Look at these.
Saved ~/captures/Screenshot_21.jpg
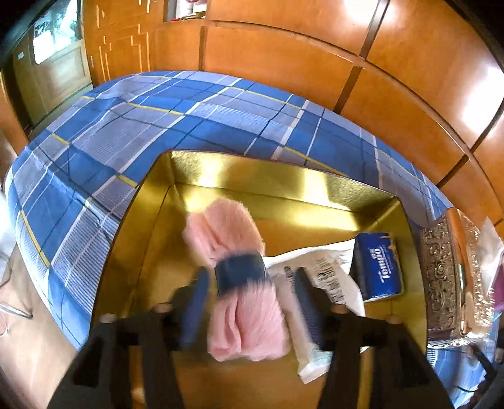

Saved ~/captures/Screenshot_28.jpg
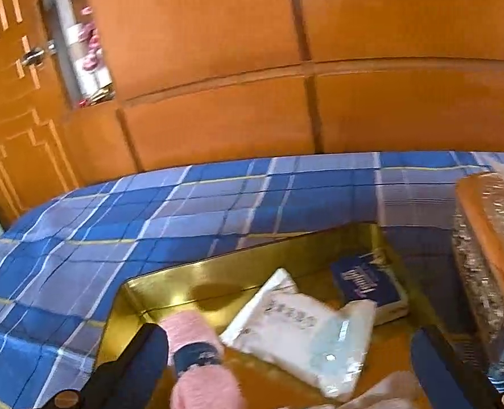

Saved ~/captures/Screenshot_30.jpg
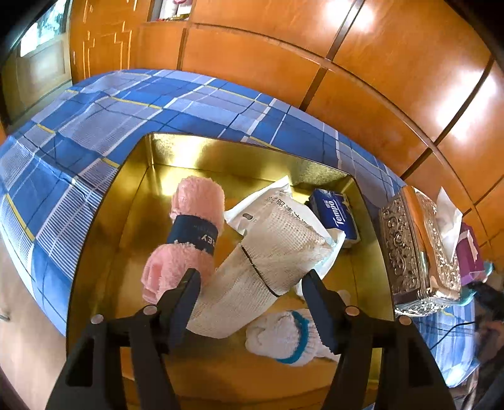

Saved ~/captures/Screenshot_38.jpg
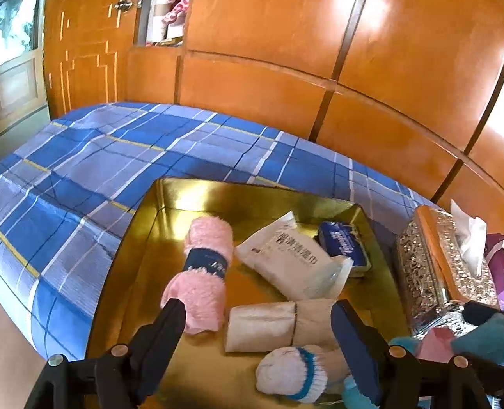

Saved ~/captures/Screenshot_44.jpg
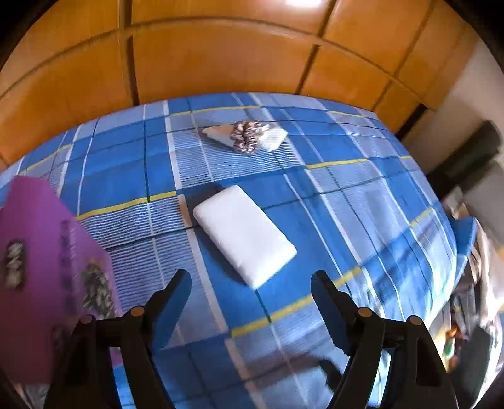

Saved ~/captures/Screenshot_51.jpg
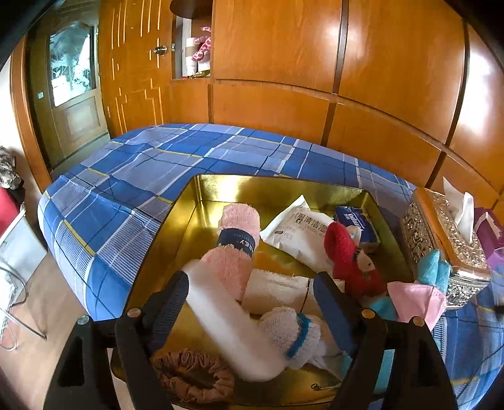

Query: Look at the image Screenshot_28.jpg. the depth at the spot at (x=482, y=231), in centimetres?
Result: 22.6cm
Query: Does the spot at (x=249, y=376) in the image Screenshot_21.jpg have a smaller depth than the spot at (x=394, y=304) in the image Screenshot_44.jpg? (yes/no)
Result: Yes
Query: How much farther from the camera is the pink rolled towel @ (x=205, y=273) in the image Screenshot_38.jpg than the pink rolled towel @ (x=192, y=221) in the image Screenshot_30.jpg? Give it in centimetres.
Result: 4.9cm
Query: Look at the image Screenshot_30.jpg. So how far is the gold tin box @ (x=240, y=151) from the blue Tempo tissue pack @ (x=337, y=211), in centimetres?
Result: 13.8cm
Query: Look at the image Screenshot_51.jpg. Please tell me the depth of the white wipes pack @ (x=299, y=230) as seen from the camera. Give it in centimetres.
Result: 22.3cm
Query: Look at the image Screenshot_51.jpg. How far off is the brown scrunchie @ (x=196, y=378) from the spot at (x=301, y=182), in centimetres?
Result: 27.9cm
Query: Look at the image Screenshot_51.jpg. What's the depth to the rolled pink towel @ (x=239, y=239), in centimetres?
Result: 20.0cm
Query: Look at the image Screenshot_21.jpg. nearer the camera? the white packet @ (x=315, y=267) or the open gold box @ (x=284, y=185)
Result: The white packet
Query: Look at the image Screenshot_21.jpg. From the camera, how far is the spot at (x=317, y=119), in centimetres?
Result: 33.3cm
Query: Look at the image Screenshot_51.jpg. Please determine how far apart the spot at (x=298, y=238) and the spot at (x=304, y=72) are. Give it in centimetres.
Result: 46.6cm
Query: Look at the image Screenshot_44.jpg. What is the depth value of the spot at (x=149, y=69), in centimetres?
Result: 23.1cm
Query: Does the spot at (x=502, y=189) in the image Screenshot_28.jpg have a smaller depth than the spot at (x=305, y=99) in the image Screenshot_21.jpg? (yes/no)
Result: Yes
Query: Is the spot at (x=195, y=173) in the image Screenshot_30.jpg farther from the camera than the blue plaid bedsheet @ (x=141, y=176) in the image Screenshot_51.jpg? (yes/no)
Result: No
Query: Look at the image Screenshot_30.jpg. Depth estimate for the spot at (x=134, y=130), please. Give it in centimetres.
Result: 24.7cm
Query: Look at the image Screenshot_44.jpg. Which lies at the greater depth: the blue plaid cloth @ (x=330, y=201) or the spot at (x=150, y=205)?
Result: The blue plaid cloth @ (x=330, y=201)
